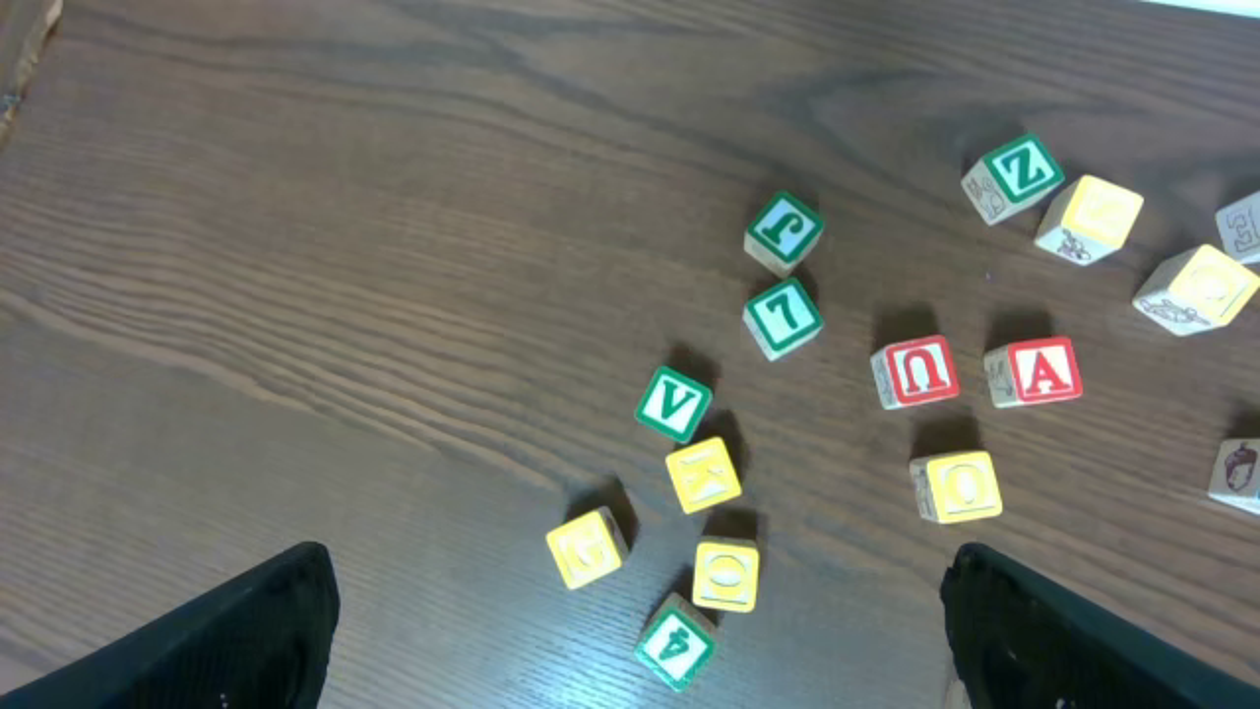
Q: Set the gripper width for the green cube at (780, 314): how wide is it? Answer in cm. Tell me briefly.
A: 3.4 cm, roughly.
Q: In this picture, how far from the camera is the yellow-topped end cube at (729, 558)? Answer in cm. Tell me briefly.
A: I'd say 30.8 cm.
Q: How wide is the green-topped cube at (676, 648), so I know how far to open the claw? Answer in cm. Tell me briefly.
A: Probably around 3.2 cm.
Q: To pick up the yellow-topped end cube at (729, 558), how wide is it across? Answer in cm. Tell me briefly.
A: Roughly 2.9 cm.
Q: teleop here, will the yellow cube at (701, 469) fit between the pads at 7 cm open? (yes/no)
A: yes
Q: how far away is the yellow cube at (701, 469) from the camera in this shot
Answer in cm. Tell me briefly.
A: I'd say 31.7 cm.
